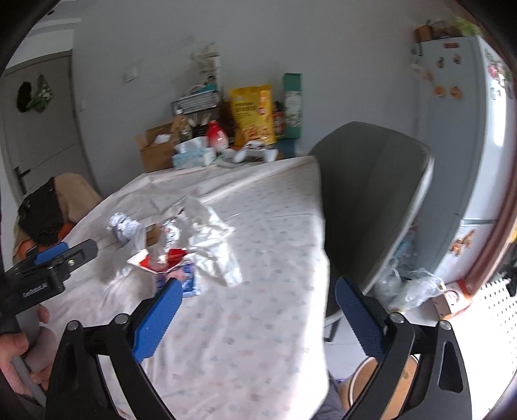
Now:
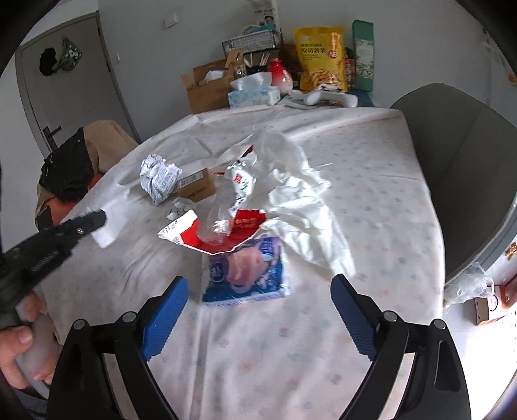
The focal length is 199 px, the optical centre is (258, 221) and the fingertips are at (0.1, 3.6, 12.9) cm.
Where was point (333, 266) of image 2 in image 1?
[226, 277]
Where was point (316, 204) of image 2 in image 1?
[218, 242]
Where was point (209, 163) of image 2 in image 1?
[157, 219]
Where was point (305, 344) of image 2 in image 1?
[210, 321]
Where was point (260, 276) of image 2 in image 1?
[182, 283]
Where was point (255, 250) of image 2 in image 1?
[180, 271]
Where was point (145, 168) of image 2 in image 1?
[114, 222]
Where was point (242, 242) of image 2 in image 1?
[173, 267]
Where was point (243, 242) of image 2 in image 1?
[173, 267]
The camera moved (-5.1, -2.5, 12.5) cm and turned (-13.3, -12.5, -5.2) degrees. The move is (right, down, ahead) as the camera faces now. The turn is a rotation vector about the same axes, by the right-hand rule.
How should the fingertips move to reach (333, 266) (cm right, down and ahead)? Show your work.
Match in image 1: (226, 277)
Lens distortion: too large to triangulate
Depth by eye ≈ 15.4 cm
Right of the camera ≈ 6.3 cm
Down from the camera ≈ 3.7 cm
From the fingertips = (right, down, depth) - fingertips = (6.3, 3.7, 15.4) - (0.1, 3.6, 12.9) = (6.2, 0.1, 2.5) cm
Between the fingers? no
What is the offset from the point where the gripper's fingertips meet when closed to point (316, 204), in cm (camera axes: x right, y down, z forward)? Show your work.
Match in image 1: (218, 242)
Lens distortion: small
Without the rotation = (218, 242) rotated by (13.3, 12.5, 5.2) degrees = (262, 194)
Shift in x = 262 - 316 = -54 px
Pixels from centre = 262 - 258 = 4 px
Depth = (focal length · move right - pixels from centre · move ahead) / shift = (199 · (-5.1) - 4 · 12.5) / (-54) = (-1014.9 - 50) / (-54) = -1064.9 / (-54) = 19.7 cm
Right of the camera ≈ 5.9 cm
Down from the camera ≈ -1.8 cm
From the fingertips = (right, down, depth) - fingertips = (5.9, -1.8, 19.7) - (0.1, 3.6, 12.9) = (5.8, -5.4, 6.8) cm
Between the fingers? no
